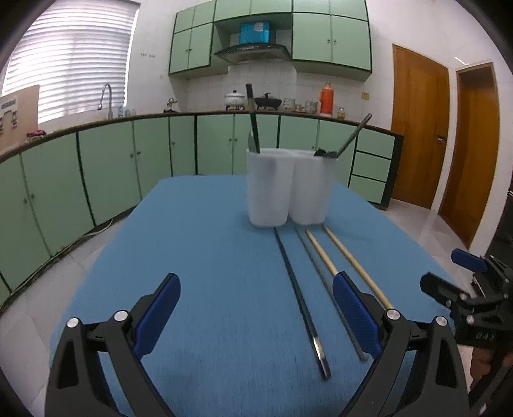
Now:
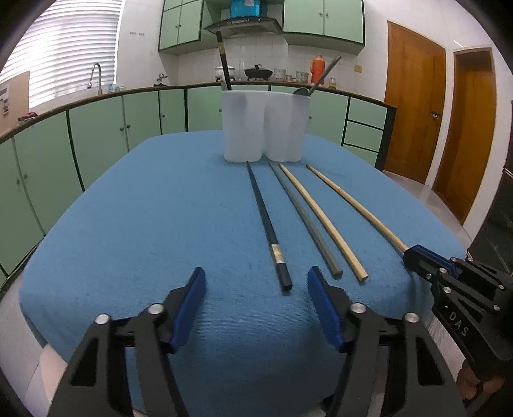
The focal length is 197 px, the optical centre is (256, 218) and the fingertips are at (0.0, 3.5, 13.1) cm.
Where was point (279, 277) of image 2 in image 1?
[320, 369]
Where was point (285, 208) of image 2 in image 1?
[318, 291]
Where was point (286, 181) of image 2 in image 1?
[315, 255]
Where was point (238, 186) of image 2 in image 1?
[271, 264]
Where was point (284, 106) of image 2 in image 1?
[312, 170]
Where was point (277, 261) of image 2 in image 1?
[319, 356]
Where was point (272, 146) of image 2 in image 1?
[297, 207]
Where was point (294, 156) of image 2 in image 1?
[318, 217]
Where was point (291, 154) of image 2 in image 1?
[316, 217]
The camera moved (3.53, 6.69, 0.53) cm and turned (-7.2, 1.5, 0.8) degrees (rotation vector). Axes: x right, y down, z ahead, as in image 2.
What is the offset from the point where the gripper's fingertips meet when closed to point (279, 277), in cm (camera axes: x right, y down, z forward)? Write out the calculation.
In image 1: (320, 369)
Lens distortion: too large to triangulate
Depth ~ 13.5 cm
Right of the camera ~ 1.6 cm
Down from the camera ~ 4.2 cm
Offset = (right, down, depth) - fingertips = (1.6, 4.2, 13.5) - (0.0, 3.5, 13.1) = (1.6, 0.7, 0.4) cm
Between the fingers? yes
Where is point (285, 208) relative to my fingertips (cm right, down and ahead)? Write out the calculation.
In image 1: (318, 291)
Lens distortion: too large to triangulate
Depth ~ 21.2 cm
Right of the camera = (x - centre x) * depth / focal length = (285 - 256) * 21.2 / 197 = 3.1 cm
Down from the camera = (y - centre y) * depth / focal length = (208 - 218) * 21.2 / 197 = -1.1 cm
Offset = (right, down, depth) - fingertips = (3.1, -1.1, 21.2) - (0.0, 3.5, 13.1) = (3.1, -4.6, 8.1) cm
Between the fingers? no
